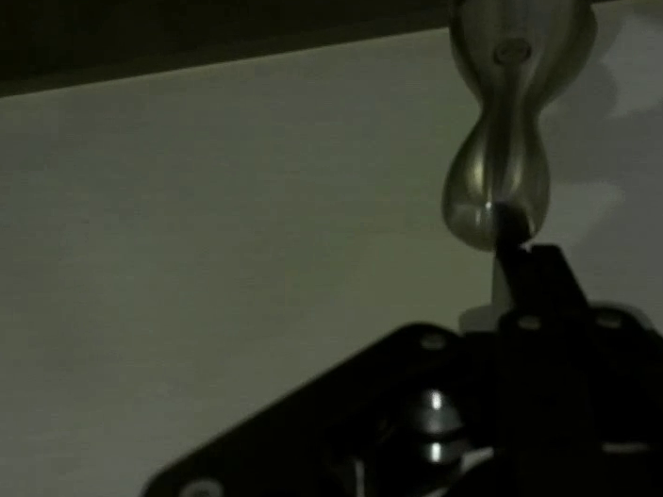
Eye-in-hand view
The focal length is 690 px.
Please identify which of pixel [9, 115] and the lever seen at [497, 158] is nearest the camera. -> That would be the lever seen at [497, 158].
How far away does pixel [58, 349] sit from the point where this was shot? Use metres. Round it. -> Approximately 0.42 m.
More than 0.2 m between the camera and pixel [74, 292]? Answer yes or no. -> Yes.
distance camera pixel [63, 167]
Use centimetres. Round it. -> I'd say 43 cm.
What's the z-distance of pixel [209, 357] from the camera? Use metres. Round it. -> About 0.38 m from the camera.
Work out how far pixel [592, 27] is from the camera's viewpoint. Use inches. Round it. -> I'd say 9 in.
